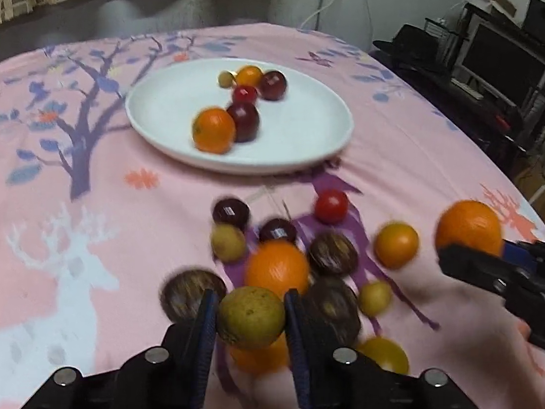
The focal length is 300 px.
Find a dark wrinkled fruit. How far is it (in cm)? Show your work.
Location: (183, 290)
Endpoints: (164, 312), (215, 273)
Size in the image = √((215 − 164)² + (312 − 273)²) = 64 px
True size ≈ 4.0 cm
Depth = focal length × true size ÷ size in the image = 300 × 4.0 ÷ 64 = 18.8 cm
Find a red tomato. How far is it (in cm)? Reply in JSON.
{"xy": [331, 205], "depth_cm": 24.6}
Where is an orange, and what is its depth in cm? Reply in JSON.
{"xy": [468, 223], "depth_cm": 13.1}
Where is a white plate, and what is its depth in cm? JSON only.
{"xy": [307, 127], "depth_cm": 34.4}
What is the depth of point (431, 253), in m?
0.244
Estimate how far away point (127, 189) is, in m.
0.250
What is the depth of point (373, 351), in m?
0.155
